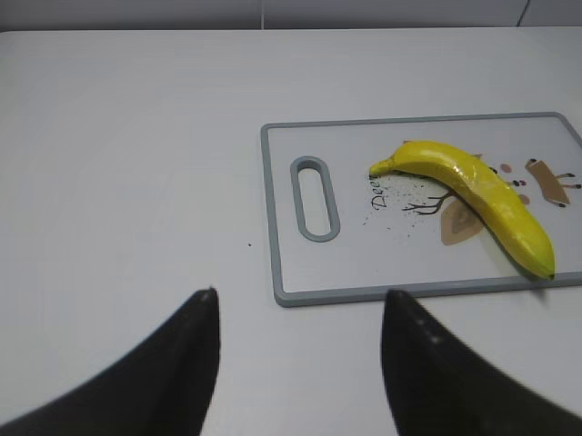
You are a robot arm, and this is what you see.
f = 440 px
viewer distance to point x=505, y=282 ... 38.9 cm
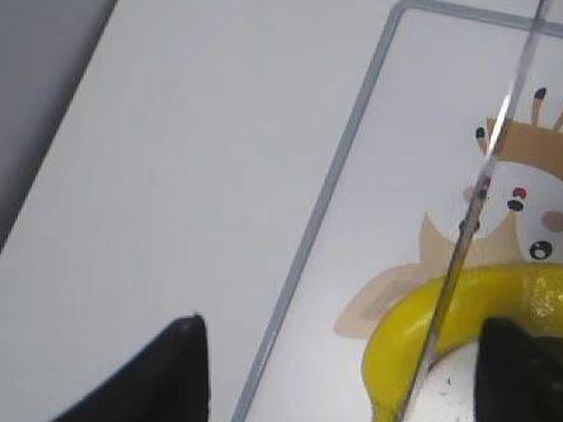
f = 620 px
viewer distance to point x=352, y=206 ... 37.7 cm
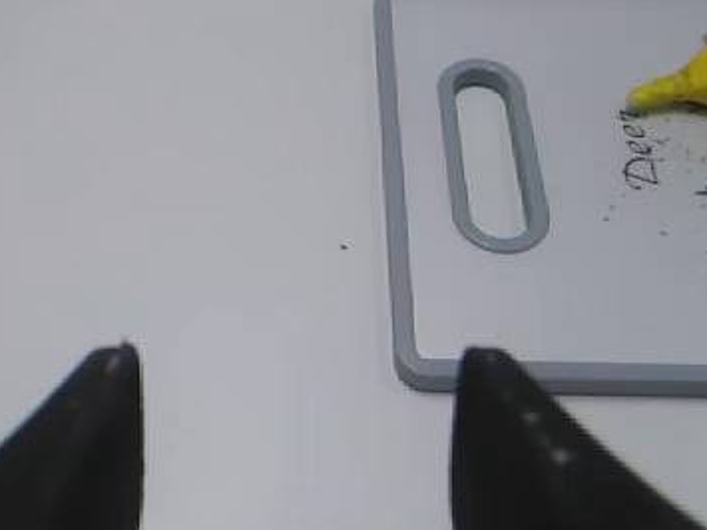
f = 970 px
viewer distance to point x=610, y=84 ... 47.4 cm
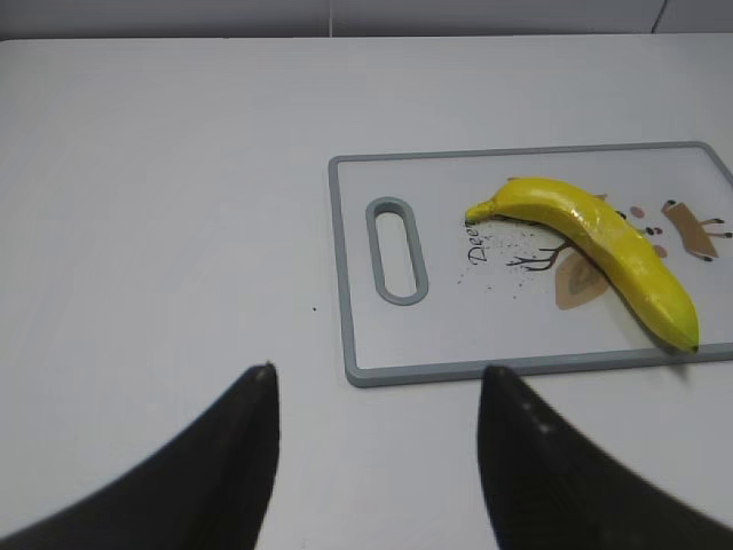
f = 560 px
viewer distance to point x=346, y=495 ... 33.2 cm
